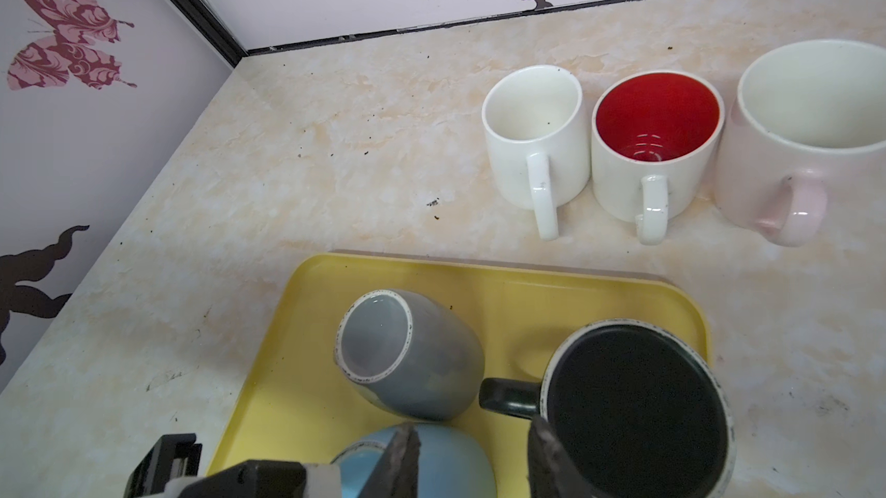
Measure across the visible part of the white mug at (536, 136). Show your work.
True size: about 14.1 cm
Edges: (526, 68), (553, 238)
Size in pixels = sqrt((553 - 526)^2 + (238 - 68)^2) = 172 px
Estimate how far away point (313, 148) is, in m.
0.485
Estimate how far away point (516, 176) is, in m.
0.293
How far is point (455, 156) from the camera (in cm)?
39.9
